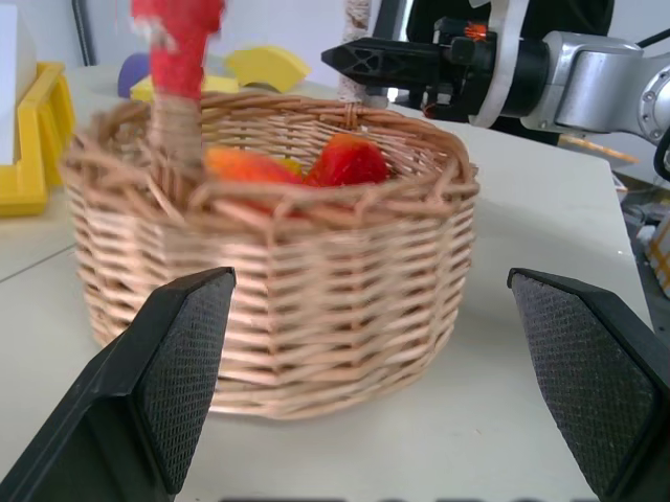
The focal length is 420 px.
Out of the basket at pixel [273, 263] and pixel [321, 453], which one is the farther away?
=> pixel [321, 453]
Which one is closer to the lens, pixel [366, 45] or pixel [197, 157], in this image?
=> pixel [197, 157]
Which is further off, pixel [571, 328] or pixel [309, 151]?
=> pixel [309, 151]
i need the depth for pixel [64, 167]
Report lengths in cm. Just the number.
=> 16.0
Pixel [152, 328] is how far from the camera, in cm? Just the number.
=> 6.9
